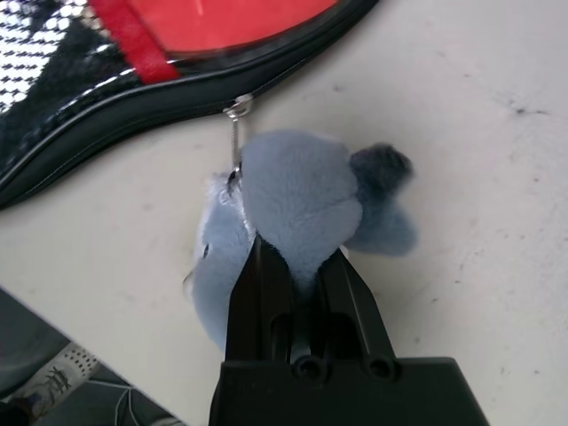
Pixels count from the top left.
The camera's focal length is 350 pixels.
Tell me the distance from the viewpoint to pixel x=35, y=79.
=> 5.7 in
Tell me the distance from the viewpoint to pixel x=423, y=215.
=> 7.3 in
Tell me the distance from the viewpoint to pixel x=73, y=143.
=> 6.1 in
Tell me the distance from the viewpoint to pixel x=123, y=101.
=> 6.0 in
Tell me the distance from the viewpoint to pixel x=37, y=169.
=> 6.1 in
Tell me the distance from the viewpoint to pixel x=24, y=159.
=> 5.9 in
